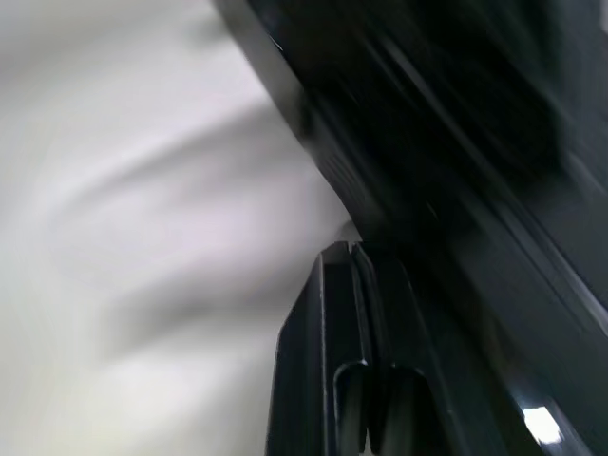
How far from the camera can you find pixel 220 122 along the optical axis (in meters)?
0.115

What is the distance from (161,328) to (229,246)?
27mm

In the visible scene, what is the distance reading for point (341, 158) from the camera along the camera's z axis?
86 mm

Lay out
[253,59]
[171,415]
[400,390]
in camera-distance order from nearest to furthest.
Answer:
[400,390] → [171,415] → [253,59]

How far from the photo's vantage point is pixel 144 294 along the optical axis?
98 mm

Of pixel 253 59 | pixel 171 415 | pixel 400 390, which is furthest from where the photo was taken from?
pixel 253 59

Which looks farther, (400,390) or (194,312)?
(194,312)

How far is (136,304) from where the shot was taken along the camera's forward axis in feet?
0.319

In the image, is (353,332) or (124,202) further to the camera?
(124,202)

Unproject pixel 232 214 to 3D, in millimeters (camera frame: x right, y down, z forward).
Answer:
(-19, -4, 106)

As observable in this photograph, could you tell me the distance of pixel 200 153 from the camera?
0.112 metres

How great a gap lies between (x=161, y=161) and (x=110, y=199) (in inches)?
0.72

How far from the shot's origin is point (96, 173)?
0.110 m

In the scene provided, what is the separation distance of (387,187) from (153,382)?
72mm

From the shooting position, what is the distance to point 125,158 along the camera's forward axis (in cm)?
11.2

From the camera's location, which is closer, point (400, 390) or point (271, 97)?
point (400, 390)

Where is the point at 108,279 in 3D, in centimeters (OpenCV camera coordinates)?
(-5.1, 1.4, 10.0)

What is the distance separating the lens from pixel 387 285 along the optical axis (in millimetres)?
68

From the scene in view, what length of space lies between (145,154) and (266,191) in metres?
0.039

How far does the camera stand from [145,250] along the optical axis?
0.336ft

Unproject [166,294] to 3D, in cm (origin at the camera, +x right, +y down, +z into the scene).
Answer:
(-3.5, 1.8, 9.8)

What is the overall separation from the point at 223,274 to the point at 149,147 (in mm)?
46
